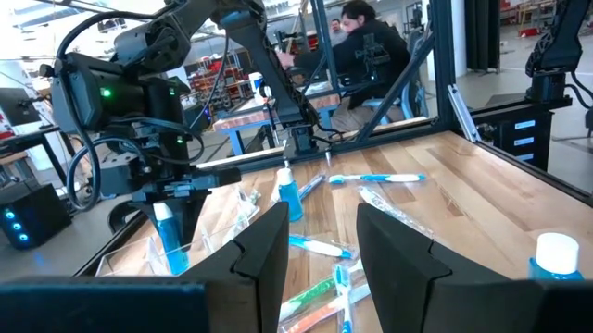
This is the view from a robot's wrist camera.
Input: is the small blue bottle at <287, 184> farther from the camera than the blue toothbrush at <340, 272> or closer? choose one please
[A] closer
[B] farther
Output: [B] farther
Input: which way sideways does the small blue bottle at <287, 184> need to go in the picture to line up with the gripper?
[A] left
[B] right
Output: [B] right
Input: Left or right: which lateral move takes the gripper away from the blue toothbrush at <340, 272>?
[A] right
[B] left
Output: [B] left
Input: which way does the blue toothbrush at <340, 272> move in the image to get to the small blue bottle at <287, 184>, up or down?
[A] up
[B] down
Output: [A] up
